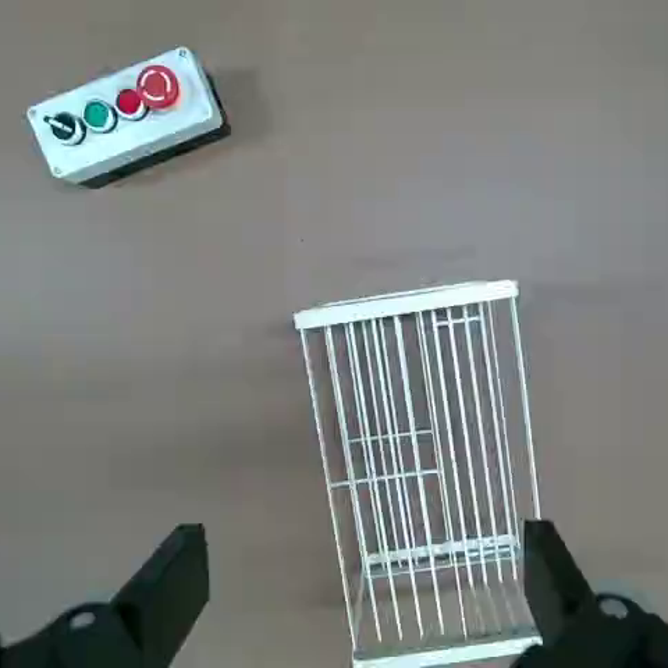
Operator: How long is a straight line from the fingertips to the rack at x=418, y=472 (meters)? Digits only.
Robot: 0.386
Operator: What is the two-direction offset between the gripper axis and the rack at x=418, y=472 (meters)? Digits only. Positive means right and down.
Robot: 0.025, 0.123
